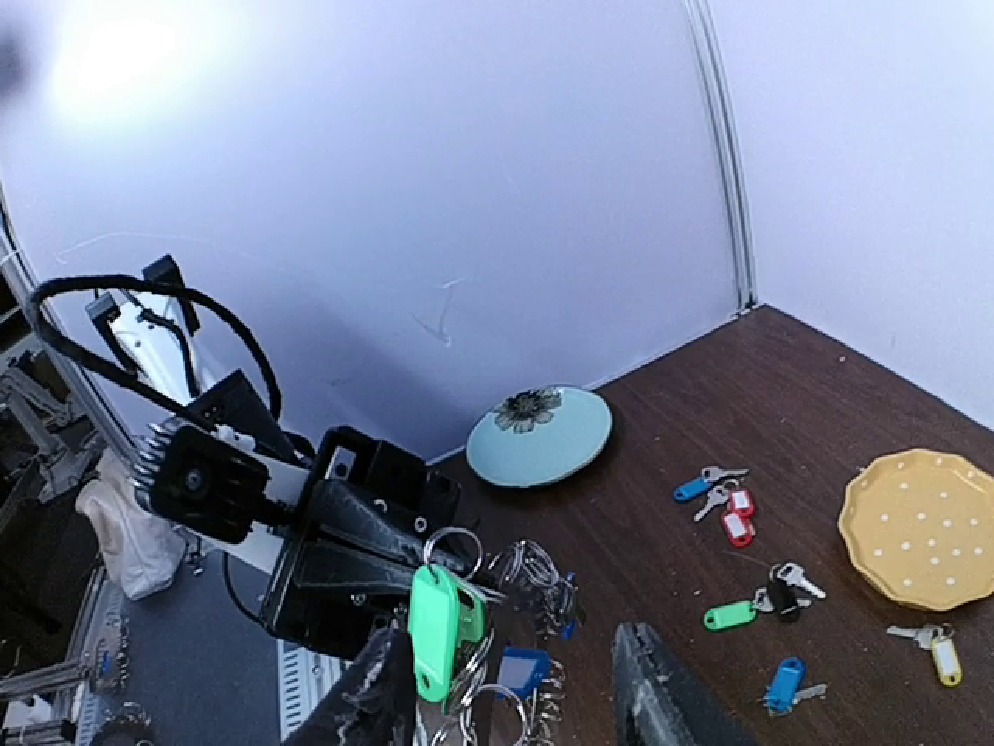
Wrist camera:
To come at the green-tagged key near 733,614 from its side facing the gripper, should you approach it from its left or right, in the camera's view? left
If this photo were rotated a quarter turn anticlockwise, which part would the blue-tagged key near 781,692 end up in, top or bottom? top
